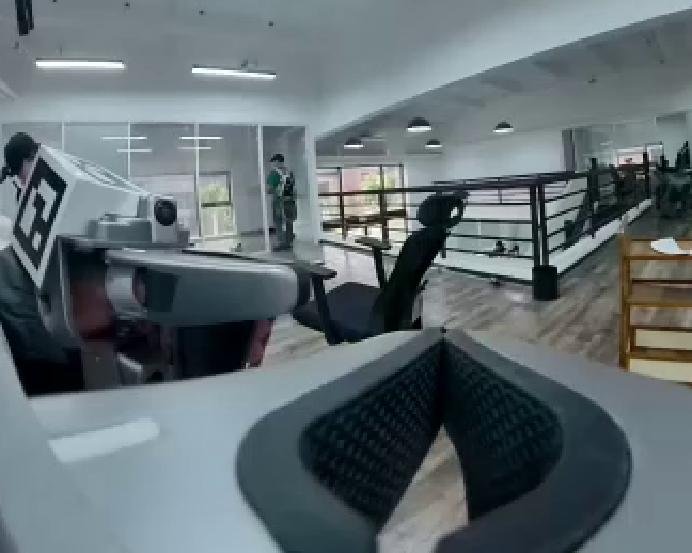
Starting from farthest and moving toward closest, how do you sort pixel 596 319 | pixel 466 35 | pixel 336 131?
pixel 336 131 → pixel 466 35 → pixel 596 319

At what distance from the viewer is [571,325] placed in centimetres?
189.5

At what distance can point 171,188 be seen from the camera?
524.5 centimetres

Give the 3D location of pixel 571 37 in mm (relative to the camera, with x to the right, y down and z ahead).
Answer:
(1733, -1843, 1632)

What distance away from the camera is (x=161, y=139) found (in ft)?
16.202

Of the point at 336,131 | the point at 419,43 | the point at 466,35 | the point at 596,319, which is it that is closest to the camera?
the point at 596,319

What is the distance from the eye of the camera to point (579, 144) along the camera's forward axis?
4365 mm

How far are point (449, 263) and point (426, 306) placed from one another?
103.3cm

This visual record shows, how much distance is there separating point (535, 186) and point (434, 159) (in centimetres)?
374.7

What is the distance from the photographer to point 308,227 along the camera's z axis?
19.887 feet

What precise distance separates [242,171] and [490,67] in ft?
14.927

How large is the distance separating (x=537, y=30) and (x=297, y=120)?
4.626 meters

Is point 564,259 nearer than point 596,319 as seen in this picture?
No

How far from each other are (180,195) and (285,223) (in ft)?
6.005

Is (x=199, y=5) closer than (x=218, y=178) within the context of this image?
Yes

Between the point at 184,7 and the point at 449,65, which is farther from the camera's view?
the point at 184,7

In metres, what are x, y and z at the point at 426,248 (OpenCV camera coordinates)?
(0.326, -0.107, 1.321)

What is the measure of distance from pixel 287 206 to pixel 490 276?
394.6 cm

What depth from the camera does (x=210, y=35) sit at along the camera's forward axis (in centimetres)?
421.7

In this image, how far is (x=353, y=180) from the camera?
5.663m

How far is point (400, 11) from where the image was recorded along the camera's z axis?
3340mm

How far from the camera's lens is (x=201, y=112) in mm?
4975

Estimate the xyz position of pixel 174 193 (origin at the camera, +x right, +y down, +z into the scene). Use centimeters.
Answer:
(-290.5, -120.4, 528.1)
